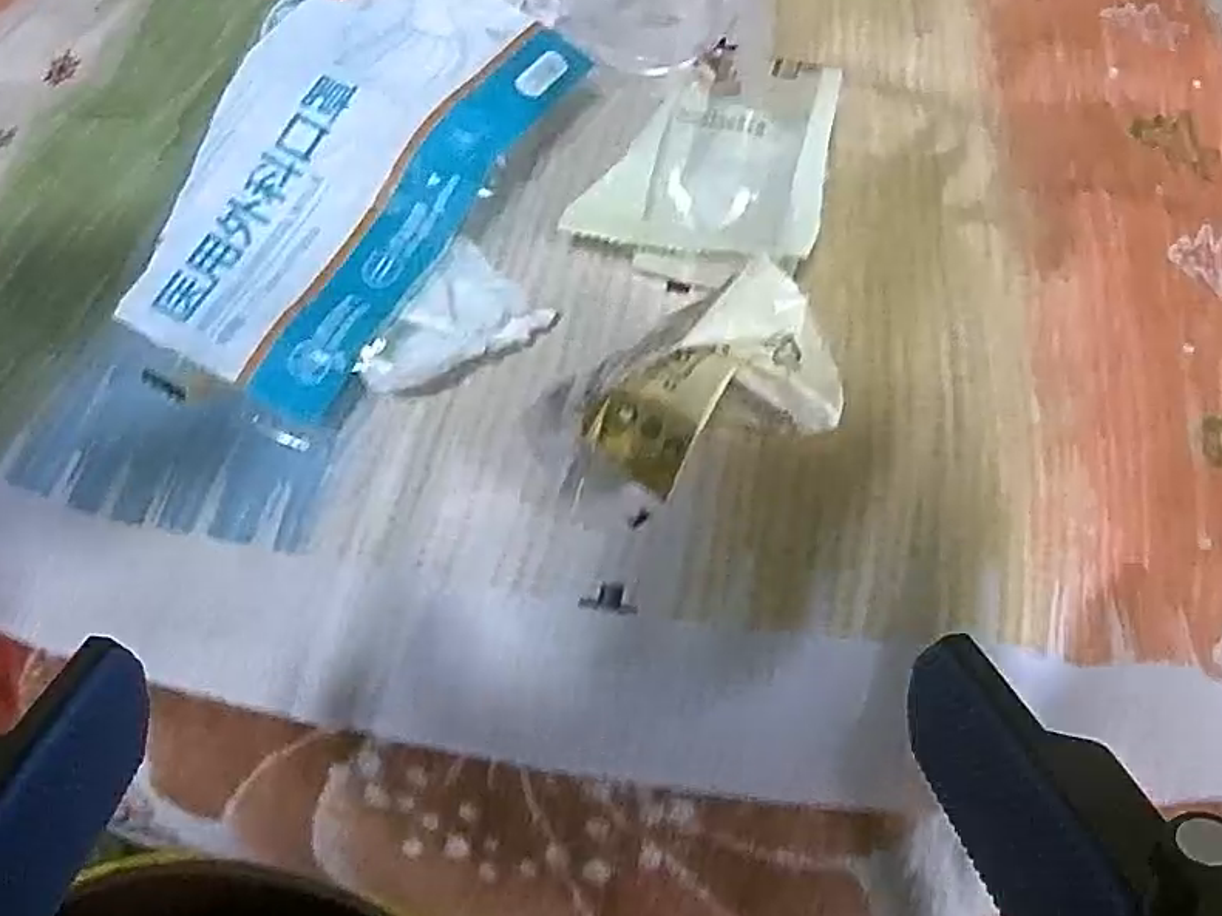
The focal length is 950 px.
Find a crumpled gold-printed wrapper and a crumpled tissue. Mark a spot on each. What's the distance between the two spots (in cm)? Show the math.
Crumpled gold-printed wrapper: at (697, 373), depth ≈ 22.2 cm
Crumpled tissue: at (450, 326), depth ≈ 27.2 cm
Difference across the image ≈ 6.4 cm
Depth difference = 27.2 - 22.2 = 5.0 cm
Straight-line distance = √(difference across the image² + depth difference²) = √(6.4² + 5.0²) = 8.1 cm
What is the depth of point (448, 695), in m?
0.221
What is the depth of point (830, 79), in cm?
26.5
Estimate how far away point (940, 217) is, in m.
0.279
